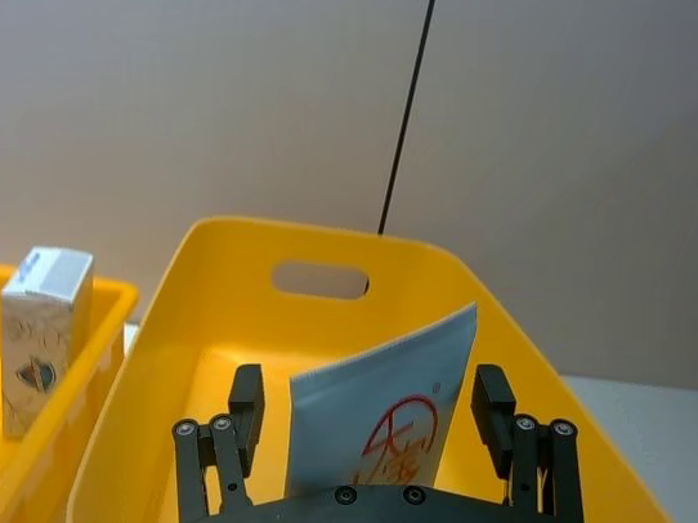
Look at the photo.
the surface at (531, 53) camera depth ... 14.8 in
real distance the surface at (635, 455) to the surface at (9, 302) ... 17.8 in
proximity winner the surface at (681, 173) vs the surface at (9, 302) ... the surface at (9, 302)
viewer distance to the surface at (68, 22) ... 13.5 in
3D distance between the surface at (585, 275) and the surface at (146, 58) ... 15.5 in
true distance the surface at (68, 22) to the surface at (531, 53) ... 12.8 in
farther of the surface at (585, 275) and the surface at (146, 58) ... the surface at (585, 275)
